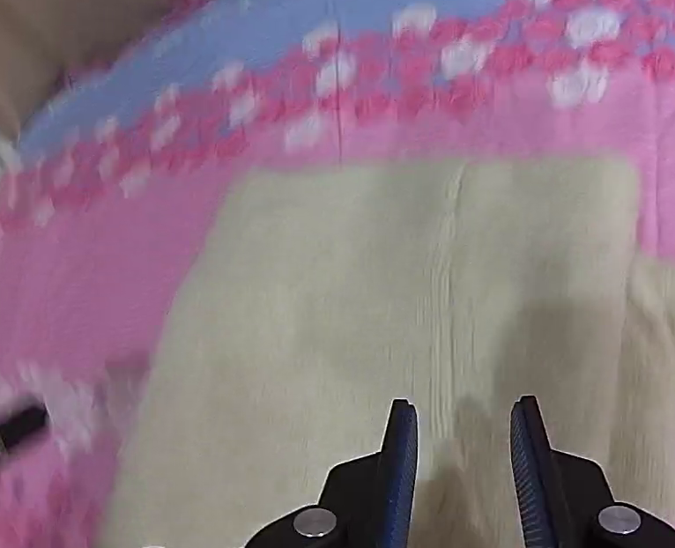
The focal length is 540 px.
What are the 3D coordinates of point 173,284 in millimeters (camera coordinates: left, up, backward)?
(120, -7, -383)

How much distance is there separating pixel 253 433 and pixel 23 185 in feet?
2.177

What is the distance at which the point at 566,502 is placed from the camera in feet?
0.252

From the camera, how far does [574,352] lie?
151 millimetres

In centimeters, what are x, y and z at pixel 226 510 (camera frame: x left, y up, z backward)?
(4.4, -8.4, -18.3)

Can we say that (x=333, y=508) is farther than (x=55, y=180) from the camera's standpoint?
No

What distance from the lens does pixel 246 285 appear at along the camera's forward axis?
248mm

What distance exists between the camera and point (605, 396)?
0.473ft

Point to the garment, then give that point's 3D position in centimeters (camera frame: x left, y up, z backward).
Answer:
(388, 291), at (-1.9, -0.6, -20.3)

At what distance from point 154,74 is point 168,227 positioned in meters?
0.272

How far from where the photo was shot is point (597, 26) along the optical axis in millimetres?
299

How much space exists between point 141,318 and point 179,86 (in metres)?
0.272

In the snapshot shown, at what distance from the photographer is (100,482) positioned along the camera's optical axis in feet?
1.108

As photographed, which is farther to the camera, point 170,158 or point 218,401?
point 170,158

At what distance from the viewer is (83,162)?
0.581 meters

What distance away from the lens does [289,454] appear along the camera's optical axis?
186 mm

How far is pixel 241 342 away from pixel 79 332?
267 mm

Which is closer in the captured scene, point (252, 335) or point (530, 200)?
point (530, 200)
